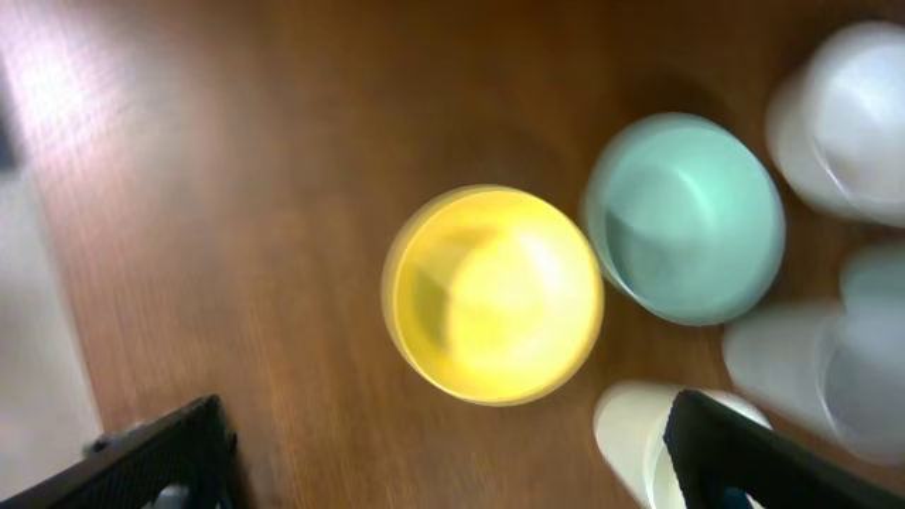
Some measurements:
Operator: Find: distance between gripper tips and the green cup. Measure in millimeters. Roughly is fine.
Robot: I estimate 291 mm.
